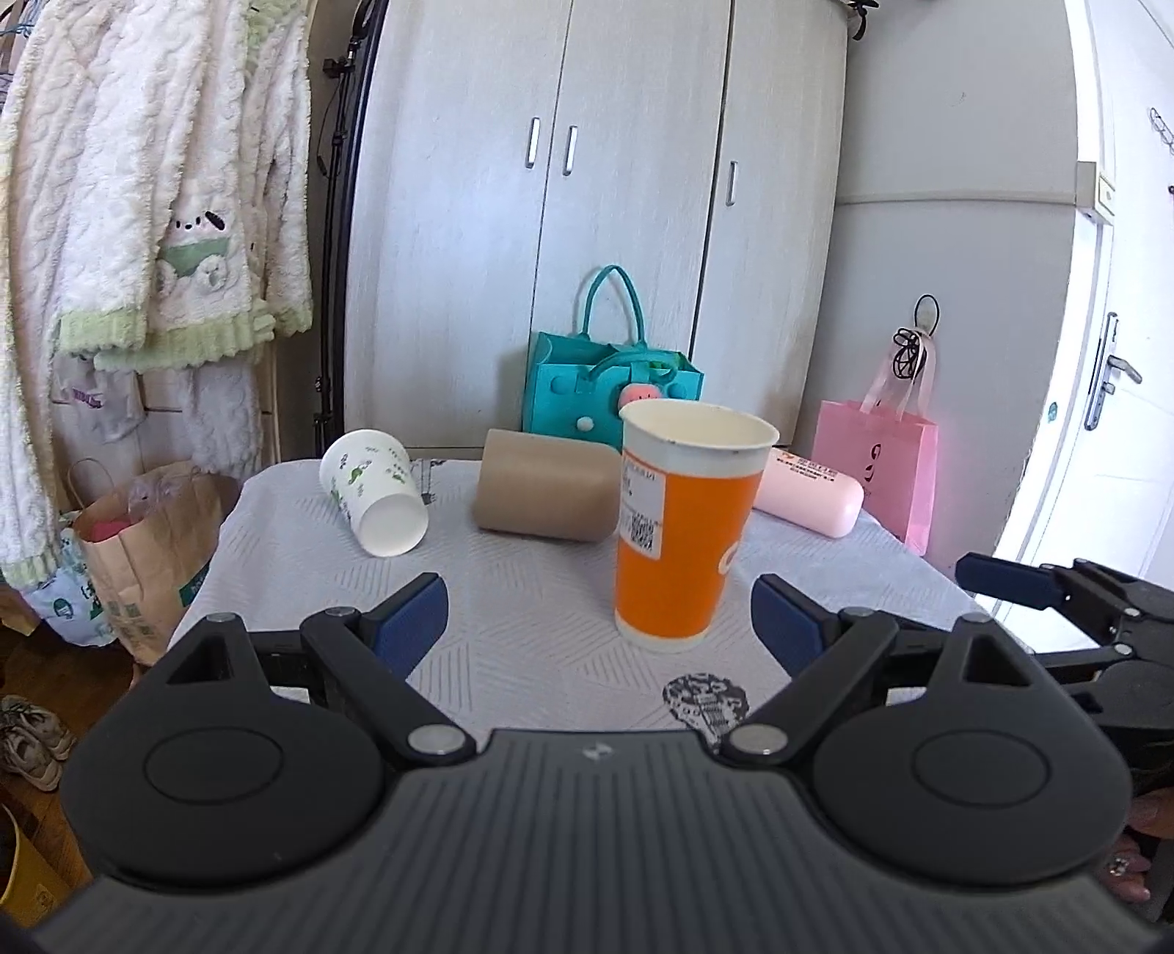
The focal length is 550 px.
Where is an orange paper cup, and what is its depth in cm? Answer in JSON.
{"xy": [686, 529], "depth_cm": 26.8}
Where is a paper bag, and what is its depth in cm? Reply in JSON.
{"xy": [147, 557], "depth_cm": 68.8}
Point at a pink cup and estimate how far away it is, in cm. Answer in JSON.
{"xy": [807, 494], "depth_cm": 47.1}
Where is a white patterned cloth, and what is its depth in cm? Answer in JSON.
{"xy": [513, 630], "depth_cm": 30.4}
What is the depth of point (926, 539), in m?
0.889
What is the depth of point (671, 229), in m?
1.022
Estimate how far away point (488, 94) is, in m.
0.814
